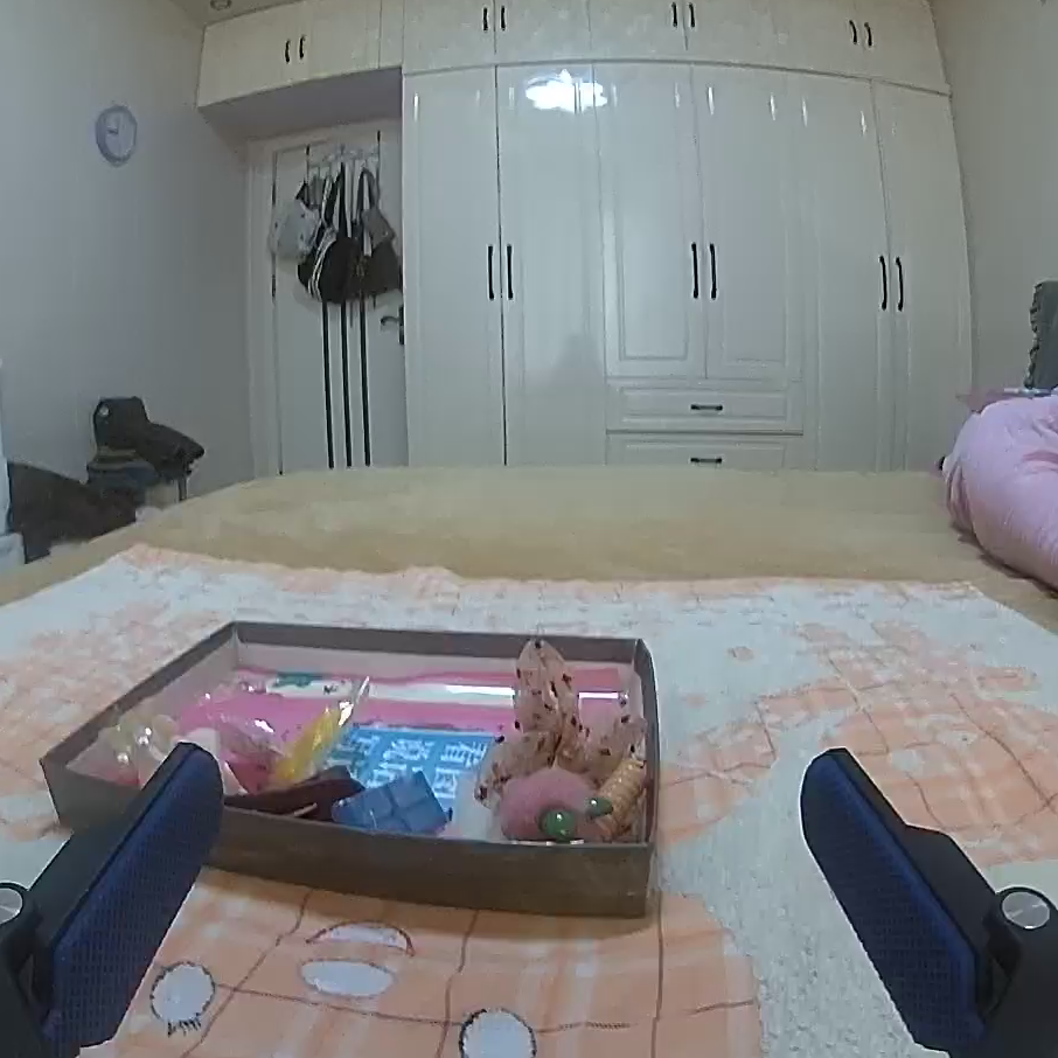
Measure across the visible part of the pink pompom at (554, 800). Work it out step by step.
Actual size ≈ 3.9 cm
Endpoints: (499, 819), (591, 788)
Size in the image = sqrt((591 - 499)^2 + (819 - 788)^2) = 97 px
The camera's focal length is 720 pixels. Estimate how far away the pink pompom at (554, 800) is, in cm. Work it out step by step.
Depth = focal length * actual size / size in the image = 720 * 3.9 / 97 = 28.9 cm
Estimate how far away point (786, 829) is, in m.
0.304
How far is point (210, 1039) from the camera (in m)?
0.184
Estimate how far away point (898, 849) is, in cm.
7.6
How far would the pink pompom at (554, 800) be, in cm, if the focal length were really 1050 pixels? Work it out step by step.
Depth = focal length * actual size / size in the image = 1050 * 3.9 / 97 = 42.2 cm
